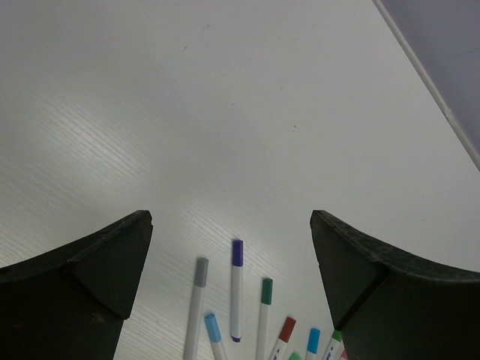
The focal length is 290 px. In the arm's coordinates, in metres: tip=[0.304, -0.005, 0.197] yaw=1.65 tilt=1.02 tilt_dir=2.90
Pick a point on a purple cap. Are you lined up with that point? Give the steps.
Purple cap: pixel (237, 244)
Where the gripper would land if it went straight down: (157, 207)
Gap right in the image ~ 0.095 m
Gap up in the image ~ -0.045 m
Image right, in the arm's axes = (cos(yaw), sin(yaw)) = (cos(1.65), sin(1.65)) = (-0.079, 0.997)
Image up, in the arm's axes = (-sin(yaw), cos(yaw)) = (-0.997, -0.079)
Move = gap right * image right + gap up * image up = 0.095 * (-0.079, 0.997) + (-0.045) * (-0.997, -0.079) = (0.037, 0.098) m
New position = tip + move = (0.304, -0.005) + (0.037, 0.098) = (0.341, 0.093) m
Distance to move = sqrt(0.037**2 + 0.098**2) = 0.105 m
Lined up (within 0.02 m)? 0.105 >= 0.02, so no
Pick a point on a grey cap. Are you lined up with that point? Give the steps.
Grey cap: pixel (202, 262)
Where the gripper would land if it went straight down: (157, 207)
Gap right in the image ~ 0.051 m
Gap up in the image ~ -0.063 m
Image right, in the arm's axes = (cos(yaw), sin(yaw)) = (cos(1.65), sin(1.65)) = (-0.079, 0.997)
Image up, in the arm's axes = (-sin(yaw), cos(yaw)) = (-0.997, -0.079)
Move = gap right * image right + gap up * image up = 0.051 * (-0.079, 0.997) + (-0.063) * (-0.997, -0.079) = (0.059, 0.056) m
New position = tip + move = (0.304, -0.005) + (0.059, 0.056) = (0.363, 0.051) m
Distance to move = sqrt(0.059**2 + 0.056**2) = 0.081 m
Lined up (within 0.02 m)? 0.081 >= 0.02, so no
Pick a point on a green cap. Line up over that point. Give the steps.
Green cap: pixel (267, 284)
Where the gripper would land if it went straight down: (157, 207)
Gap right in the image ~ 0.138 m
Gap up in the image ~ -0.100 m
Image right, in the arm's axes = (cos(yaw), sin(yaw)) = (cos(1.65), sin(1.65)) = (-0.079, 0.997)
Image up, in the arm's axes = (-sin(yaw), cos(yaw)) = (-0.997, -0.079)
Move = gap right * image right + gap up * image up = 0.138 * (-0.079, 0.997) + (-0.100) * (-0.997, -0.079) = (0.089, 0.145) m
New position = tip + move = (0.304, -0.005) + (0.089, 0.145) = (0.393, 0.140) m
Distance to move = sqrt(0.089**2 + 0.145**2) = 0.170 m
Already lined up (within 0.02 m)? 0.170 >= 0.02, so no
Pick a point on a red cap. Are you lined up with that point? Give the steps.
Red cap: pixel (287, 329)
Where the gripper would land if it went straight down: (157, 207)
Gap right in the image ~ 0.170 m
Gap up in the image ~ -0.163 m
Image right, in the arm's axes = (cos(yaw), sin(yaw)) = (cos(1.65), sin(1.65)) = (-0.079, 0.997)
Image up, in the arm's axes = (-sin(yaw), cos(yaw)) = (-0.997, -0.079)
Move = gap right * image right + gap up * image up = 0.170 * (-0.079, 0.997) + (-0.163) * (-0.997, -0.079) = (0.149, 0.182) m
New position = tip + move = (0.304, -0.005) + (0.149, 0.182) = (0.453, 0.177) m
Distance to move = sqrt(0.149**2 + 0.182**2) = 0.235 m
Lined up (within 0.02 m)? 0.235 >= 0.02, so no
